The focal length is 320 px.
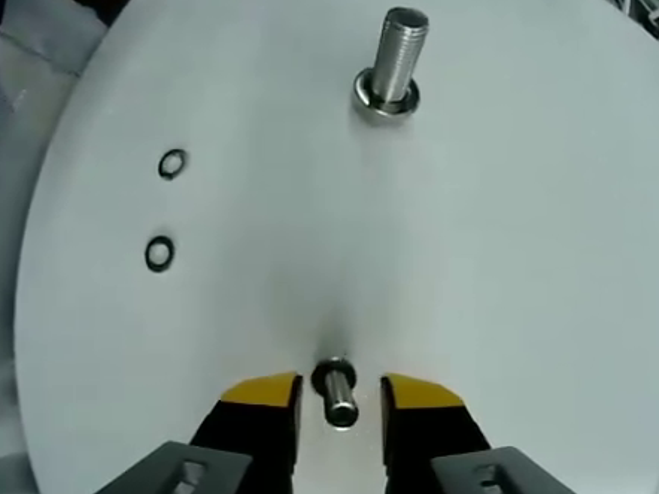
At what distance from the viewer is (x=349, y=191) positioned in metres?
0.155

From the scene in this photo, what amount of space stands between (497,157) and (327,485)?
20.0cm

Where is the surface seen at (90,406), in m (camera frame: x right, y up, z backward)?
(-0.137, -0.093, -0.125)

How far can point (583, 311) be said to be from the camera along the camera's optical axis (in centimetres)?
14.4

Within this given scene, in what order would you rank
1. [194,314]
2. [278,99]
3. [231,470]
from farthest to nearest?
[278,99] > [194,314] > [231,470]

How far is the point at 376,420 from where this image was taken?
13.1cm

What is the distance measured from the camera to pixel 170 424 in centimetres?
12.7

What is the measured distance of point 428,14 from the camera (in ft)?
0.626

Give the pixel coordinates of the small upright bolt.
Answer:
(337,388)

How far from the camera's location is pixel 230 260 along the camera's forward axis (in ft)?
0.479

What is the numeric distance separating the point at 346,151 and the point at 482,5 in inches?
8.60

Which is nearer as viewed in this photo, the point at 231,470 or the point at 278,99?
the point at 231,470

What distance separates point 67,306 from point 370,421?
18.0cm

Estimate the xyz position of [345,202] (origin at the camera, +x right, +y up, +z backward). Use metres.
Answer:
(0.008, 0.022, -0.154)

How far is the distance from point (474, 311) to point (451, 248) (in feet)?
0.111

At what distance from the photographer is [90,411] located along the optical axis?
12.5cm

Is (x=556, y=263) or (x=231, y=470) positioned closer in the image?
(x=231, y=470)

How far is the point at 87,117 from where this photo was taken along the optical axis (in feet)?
0.546
